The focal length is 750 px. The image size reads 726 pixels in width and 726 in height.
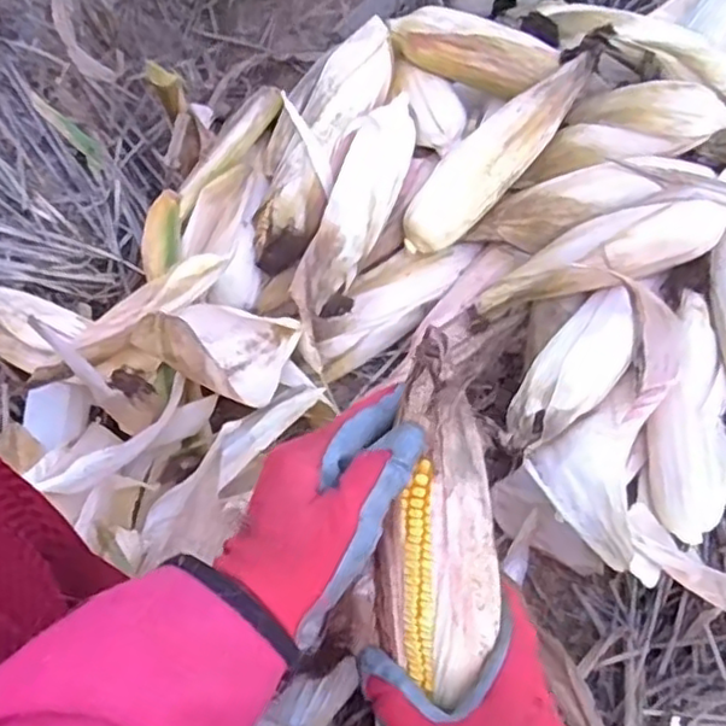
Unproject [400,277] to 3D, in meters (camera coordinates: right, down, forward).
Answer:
(0.038, -0.084, 0.741)

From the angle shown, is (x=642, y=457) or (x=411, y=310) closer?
(x=642, y=457)

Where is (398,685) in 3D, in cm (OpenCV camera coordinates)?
(1.8, 16.4, 38.2)

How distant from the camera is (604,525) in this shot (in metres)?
0.578

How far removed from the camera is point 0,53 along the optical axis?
811 mm

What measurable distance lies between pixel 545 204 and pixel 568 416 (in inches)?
8.06

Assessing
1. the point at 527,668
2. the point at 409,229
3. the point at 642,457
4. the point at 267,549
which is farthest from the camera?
the point at 409,229

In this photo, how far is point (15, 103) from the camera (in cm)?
79.2

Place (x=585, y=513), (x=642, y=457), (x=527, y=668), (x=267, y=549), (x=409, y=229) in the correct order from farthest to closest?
(x=409, y=229) → (x=642, y=457) → (x=585, y=513) → (x=527, y=668) → (x=267, y=549)

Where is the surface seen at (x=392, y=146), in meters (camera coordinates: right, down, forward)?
(0.028, -0.205, 0.711)

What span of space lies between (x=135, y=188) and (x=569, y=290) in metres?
0.464

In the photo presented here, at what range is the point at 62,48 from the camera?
2.488 ft

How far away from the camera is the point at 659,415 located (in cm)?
63.1

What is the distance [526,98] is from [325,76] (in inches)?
7.83

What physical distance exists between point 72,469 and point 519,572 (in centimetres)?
39.9

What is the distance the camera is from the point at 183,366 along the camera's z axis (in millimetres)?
616

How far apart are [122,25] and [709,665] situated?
890 millimetres

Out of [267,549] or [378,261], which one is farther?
[378,261]

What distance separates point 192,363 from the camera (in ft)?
2.010

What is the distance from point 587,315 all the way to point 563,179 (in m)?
0.142

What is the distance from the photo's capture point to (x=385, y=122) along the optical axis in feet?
2.357

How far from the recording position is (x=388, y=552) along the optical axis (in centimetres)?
38.2
